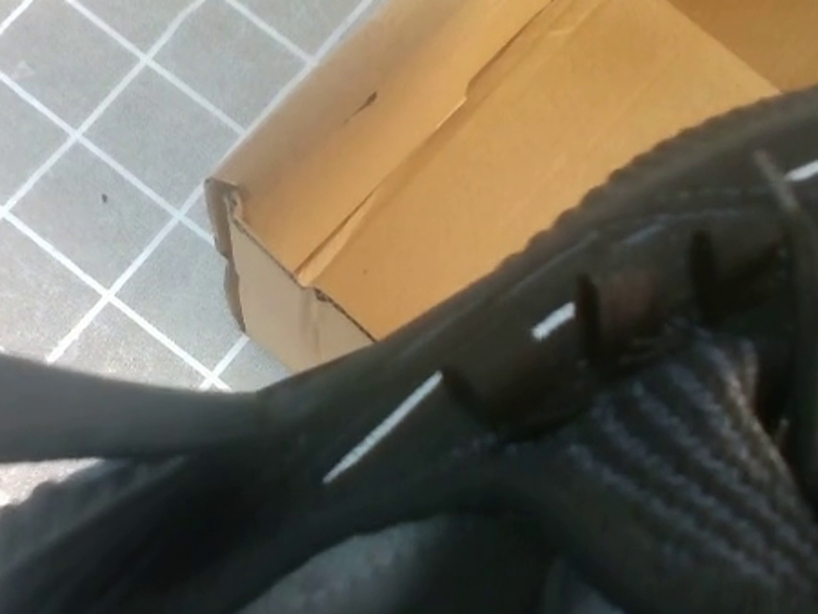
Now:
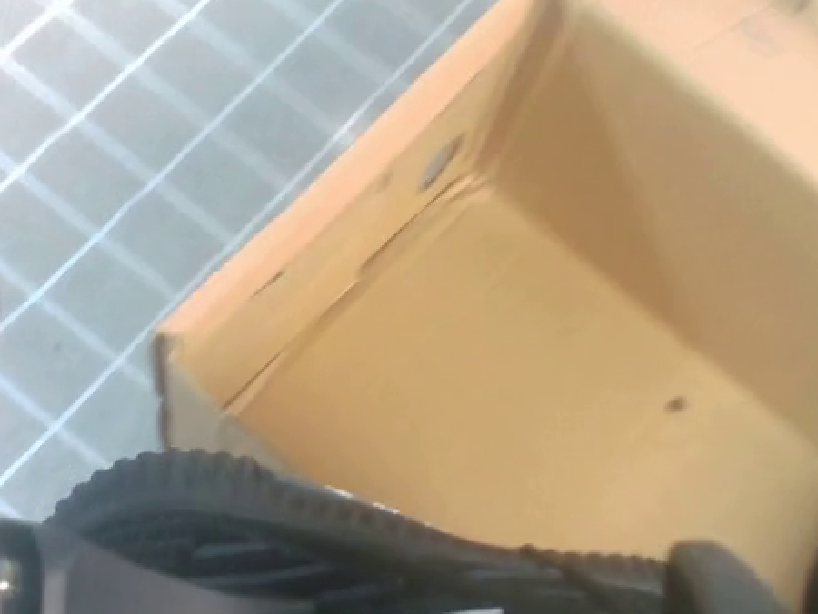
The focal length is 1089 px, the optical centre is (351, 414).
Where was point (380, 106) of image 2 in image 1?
out of view
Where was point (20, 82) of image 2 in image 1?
out of view
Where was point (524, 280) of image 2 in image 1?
[677, 93]
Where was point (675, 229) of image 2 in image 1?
out of view
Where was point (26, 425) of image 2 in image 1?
[76, 291]
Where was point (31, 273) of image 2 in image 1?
[70, 106]
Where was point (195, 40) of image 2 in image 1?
out of view
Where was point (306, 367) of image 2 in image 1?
[404, 215]
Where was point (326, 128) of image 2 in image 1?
out of view
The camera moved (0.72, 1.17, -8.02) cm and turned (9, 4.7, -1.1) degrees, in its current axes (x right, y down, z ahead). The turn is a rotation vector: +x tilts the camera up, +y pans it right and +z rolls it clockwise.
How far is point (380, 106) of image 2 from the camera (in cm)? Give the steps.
Same point in image 1: out of view, so can't triangulate
Estimated depth ≈ 54.9 cm
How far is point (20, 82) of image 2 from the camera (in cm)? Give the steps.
Same point in image 1: out of view, so can't triangulate
Estimated depth ≈ 52.8 cm
